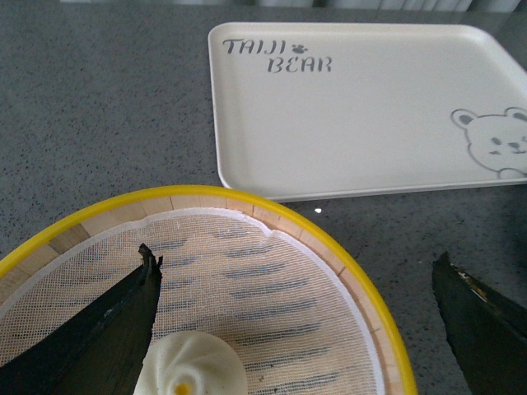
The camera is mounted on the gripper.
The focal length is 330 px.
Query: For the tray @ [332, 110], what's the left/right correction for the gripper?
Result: right 66 millimetres
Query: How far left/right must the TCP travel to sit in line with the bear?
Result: right 250 millimetres
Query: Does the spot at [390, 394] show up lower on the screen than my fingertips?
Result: yes
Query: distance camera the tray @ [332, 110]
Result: approx. 354 millimetres
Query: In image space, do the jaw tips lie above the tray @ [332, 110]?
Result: no
